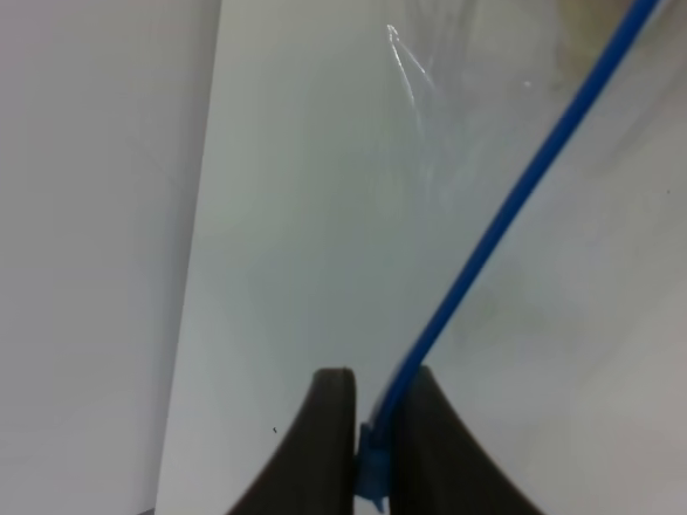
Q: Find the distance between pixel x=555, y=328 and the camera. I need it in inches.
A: Pixel x=555, y=328 sits about 10.3 inches away.
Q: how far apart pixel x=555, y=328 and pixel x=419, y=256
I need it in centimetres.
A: It comes to 6.9 centimetres.
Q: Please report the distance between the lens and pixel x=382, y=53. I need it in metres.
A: 0.305 metres from the camera.
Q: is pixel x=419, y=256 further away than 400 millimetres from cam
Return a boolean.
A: False
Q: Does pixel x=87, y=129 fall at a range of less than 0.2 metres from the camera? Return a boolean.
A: False
